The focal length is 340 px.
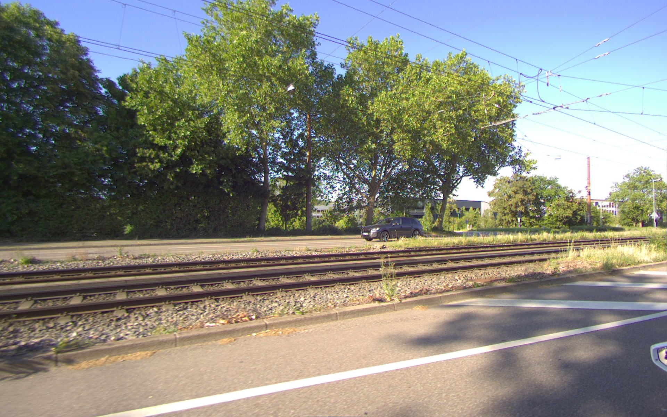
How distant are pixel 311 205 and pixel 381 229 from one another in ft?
49.0

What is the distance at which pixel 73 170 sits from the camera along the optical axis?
20370 mm

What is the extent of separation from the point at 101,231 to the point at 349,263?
802 inches

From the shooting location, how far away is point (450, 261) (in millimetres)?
11289

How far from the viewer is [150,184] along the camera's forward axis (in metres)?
24.0

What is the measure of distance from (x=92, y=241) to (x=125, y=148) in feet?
22.1

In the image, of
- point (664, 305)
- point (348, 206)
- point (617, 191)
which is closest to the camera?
point (664, 305)

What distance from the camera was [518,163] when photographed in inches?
1476

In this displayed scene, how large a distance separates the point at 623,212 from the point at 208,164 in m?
94.3

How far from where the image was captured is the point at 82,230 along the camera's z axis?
2478cm

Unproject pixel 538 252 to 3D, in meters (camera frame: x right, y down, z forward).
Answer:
(8.58, 1.69, 14.48)

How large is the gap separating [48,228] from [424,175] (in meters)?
36.4

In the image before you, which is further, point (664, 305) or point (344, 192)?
point (344, 192)

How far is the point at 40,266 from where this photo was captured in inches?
355

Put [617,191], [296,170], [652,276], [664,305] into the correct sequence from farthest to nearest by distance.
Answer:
1. [617,191]
2. [296,170]
3. [652,276]
4. [664,305]

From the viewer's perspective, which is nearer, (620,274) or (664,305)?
(664,305)

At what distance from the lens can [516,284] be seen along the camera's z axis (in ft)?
22.6

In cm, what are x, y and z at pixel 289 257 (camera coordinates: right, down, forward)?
(-162, 155, 1186)

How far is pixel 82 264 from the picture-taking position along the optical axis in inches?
374

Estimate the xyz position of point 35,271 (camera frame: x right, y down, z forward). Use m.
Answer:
(-7.29, 1.42, 8.31)

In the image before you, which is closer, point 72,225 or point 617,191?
point 72,225

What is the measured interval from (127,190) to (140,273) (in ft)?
60.3

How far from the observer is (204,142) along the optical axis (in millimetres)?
27921
